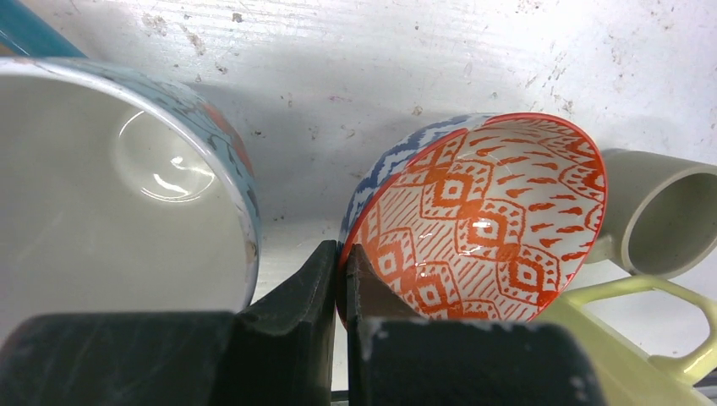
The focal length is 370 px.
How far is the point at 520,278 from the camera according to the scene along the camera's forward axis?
181 millimetres

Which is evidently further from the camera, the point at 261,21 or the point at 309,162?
the point at 309,162

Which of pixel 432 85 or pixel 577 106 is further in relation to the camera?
pixel 577 106

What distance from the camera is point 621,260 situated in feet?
0.619

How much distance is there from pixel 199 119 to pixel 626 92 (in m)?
0.236

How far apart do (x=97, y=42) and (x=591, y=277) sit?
322 millimetres

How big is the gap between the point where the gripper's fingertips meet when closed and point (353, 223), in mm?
33

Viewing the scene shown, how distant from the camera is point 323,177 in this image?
19.2cm

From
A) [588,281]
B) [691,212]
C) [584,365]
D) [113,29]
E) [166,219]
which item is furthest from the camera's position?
[588,281]

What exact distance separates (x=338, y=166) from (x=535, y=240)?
10.4 centimetres

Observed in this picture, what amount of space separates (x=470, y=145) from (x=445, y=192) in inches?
1.13

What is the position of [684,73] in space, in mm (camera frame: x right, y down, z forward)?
(194, -79, 213)

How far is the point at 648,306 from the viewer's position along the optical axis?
0.289 metres

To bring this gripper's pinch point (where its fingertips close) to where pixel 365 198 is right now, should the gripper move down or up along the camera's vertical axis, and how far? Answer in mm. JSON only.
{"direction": "up", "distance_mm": 20}

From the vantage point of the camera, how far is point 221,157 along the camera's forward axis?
0.079m

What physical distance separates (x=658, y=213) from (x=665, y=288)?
0.183 feet

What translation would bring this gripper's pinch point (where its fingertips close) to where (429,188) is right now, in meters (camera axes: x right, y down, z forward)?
(0.042, -0.027, 0.033)

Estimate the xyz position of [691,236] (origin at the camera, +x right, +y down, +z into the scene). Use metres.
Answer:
(0.188, 0.016, 0.203)

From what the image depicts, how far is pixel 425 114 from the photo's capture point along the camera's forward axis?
191 mm

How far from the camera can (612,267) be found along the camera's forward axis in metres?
0.263

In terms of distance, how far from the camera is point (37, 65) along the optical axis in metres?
0.066

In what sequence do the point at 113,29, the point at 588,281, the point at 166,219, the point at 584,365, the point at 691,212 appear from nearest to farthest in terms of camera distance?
the point at 584,365 < the point at 113,29 < the point at 166,219 < the point at 691,212 < the point at 588,281

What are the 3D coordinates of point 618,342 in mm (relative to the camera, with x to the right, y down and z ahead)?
(124, 64, 171)

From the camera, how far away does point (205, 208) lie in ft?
0.603

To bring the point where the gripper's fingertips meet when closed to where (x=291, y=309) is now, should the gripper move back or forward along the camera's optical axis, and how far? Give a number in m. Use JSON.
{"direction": "back", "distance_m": 0.070}

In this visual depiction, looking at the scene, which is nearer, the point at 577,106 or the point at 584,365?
the point at 584,365

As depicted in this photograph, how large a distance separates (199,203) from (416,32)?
5.30 inches
